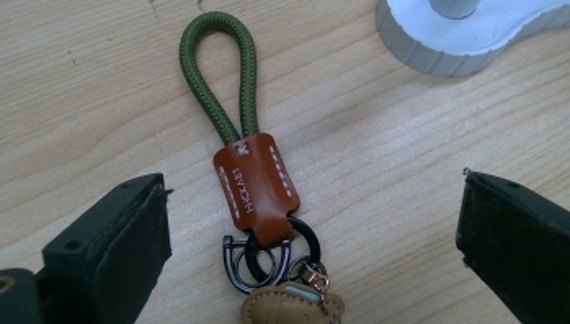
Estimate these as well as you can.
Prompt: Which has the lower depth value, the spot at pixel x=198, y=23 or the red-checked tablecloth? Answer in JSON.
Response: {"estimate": null}

Prompt: How long would a straight line from the spot at pixel x=405, y=138 to the spot at pixel x=188, y=36 be (centimetres)? Answer in JSON.
Response: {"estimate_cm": 10.1}

